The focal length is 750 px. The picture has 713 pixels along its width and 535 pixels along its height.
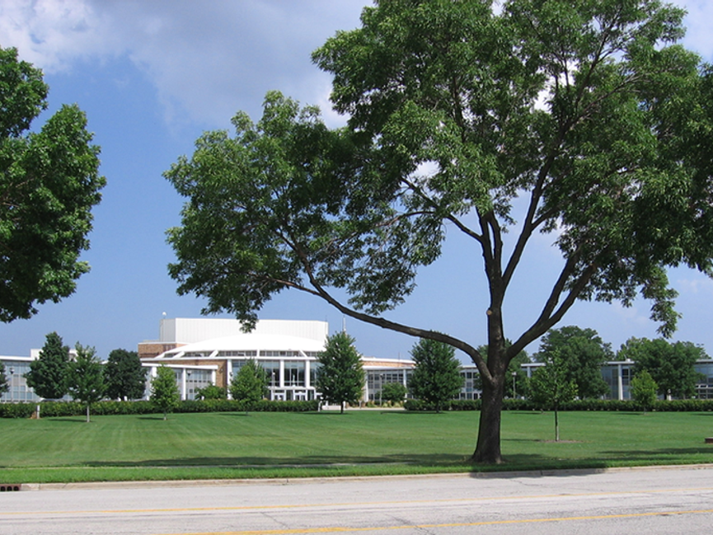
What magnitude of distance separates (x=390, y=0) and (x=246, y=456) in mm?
17965

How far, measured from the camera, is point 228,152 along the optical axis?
19250 millimetres

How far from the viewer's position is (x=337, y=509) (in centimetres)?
1178

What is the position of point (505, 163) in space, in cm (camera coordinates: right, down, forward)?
(409, -285, 2035)

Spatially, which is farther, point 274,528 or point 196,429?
point 196,429

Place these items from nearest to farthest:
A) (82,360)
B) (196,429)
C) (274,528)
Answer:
1. (274,528)
2. (196,429)
3. (82,360)

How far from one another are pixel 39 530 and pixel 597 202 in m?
13.0

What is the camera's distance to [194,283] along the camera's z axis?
69.0ft

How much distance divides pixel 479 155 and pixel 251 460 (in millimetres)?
14232

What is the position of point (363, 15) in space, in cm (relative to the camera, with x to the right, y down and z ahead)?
(20, -674, 2002)

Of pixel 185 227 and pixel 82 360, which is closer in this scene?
pixel 185 227

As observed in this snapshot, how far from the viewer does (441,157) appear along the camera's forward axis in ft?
54.7

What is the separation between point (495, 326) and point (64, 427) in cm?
4473

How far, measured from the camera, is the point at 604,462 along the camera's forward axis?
18984mm

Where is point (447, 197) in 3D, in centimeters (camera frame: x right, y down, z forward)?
(207, -159, 1689)

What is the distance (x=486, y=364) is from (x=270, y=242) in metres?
6.71

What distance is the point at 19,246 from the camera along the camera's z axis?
19102 millimetres

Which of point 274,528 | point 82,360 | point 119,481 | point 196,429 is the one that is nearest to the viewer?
point 274,528

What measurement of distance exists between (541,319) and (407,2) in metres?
8.81

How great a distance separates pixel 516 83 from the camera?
19470 millimetres

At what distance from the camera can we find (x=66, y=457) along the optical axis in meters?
29.9

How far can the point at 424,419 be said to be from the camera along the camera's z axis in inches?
2671

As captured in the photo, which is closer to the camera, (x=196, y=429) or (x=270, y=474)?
(x=270, y=474)
